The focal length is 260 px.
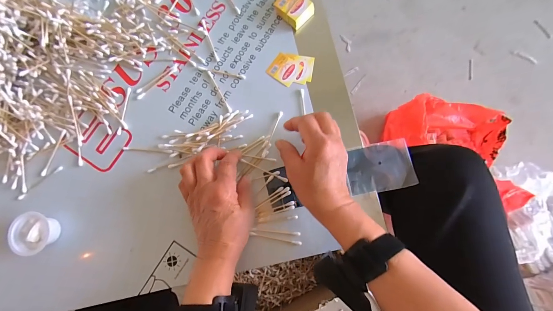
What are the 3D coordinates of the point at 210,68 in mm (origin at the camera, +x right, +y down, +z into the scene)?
(-101, -132, 393)

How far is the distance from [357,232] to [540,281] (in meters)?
0.626

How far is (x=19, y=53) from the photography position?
0.365 meters

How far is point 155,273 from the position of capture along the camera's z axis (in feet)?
1.150

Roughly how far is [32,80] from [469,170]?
0.621m

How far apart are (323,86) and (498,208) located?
0.271m

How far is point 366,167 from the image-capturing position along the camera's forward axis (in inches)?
14.24

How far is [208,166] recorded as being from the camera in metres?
0.316

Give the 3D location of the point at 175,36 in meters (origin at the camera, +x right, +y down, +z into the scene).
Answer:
(-0.156, -0.183, 0.400)

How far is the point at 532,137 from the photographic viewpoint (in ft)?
2.618

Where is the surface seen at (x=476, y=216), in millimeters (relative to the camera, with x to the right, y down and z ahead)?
(237, 72, 307)

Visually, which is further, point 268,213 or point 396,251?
point 268,213

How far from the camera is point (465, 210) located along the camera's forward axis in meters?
0.307

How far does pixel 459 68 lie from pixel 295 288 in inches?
34.45

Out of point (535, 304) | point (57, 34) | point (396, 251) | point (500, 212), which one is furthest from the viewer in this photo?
point (535, 304)

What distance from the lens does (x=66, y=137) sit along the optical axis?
378 millimetres

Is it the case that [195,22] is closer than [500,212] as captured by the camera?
No

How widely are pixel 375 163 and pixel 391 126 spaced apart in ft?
1.323

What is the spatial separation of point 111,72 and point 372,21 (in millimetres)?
851

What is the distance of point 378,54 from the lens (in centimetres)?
89.4

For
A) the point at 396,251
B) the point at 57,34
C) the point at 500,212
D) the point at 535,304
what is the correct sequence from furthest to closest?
the point at 535,304, the point at 57,34, the point at 500,212, the point at 396,251

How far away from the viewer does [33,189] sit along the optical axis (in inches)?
14.65
